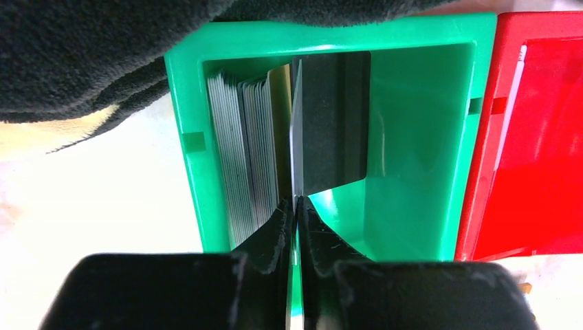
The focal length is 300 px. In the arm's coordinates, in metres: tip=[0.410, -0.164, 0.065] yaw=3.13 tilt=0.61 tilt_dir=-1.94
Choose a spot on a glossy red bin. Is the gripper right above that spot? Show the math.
Glossy red bin: pixel (523, 202)
Where the gripper would land: (290, 193)
Gap right in the image ~ 0.187 m
Gap up in the image ~ -0.032 m
Image right, in the arm's axes = (cos(yaw), sin(yaw)) = (cos(3.13), sin(3.13)) = (-1.000, 0.012)
Image up, in the arm's axes = (-sin(yaw), cos(yaw)) = (-0.012, -1.000)
Move = gap right * image right + gap up * image up = 0.187 * (-1.000, 0.012) + (-0.032) * (-0.012, -1.000) = (-0.187, 0.034) m
Target = tip + move = (0.410, -0.164) + (-0.187, 0.034) = (0.223, -0.130) m
Length of the move = sqrt((-0.187)**2 + 0.034**2) = 0.190 m
Lined up (within 0.02 m)? 0.190 >= 0.02, so no
